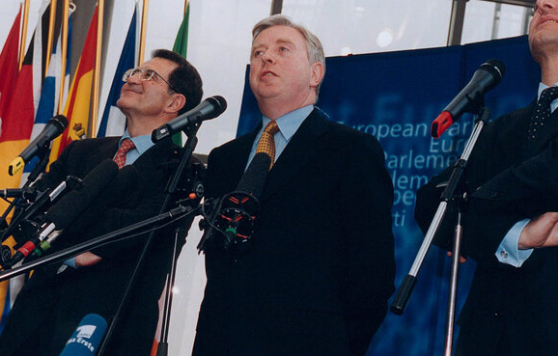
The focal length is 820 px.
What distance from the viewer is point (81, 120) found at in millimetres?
5003

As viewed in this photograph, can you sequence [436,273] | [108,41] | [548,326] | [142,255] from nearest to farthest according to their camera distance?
1. [548,326]
2. [142,255]
3. [436,273]
4. [108,41]

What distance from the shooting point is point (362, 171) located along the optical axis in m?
2.43

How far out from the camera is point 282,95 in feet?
8.67

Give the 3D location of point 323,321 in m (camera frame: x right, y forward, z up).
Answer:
(0.12, 2.28, -0.40)

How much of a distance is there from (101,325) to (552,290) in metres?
1.10

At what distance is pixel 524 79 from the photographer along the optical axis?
3.32 m

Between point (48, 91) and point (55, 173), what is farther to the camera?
point (48, 91)

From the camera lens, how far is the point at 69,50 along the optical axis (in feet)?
17.5

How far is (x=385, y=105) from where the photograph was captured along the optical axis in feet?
12.2

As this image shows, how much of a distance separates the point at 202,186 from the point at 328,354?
587 mm

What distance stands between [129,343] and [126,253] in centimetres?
31

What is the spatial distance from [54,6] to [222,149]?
9.90ft

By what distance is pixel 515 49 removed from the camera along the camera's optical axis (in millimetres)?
3367

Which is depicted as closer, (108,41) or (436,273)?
(436,273)

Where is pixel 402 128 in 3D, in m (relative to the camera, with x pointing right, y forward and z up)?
(0.55, 3.66, 0.22)

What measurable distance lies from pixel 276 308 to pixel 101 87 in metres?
4.71

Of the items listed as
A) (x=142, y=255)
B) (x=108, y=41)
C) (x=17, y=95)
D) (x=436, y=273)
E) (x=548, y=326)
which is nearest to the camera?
(x=548, y=326)

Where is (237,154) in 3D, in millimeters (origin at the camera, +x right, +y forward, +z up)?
(-133, 2683, 76)

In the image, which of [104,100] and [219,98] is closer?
[219,98]

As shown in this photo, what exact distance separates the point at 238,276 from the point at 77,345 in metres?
0.53

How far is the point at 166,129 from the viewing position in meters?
2.31

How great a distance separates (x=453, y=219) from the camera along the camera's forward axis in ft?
6.48
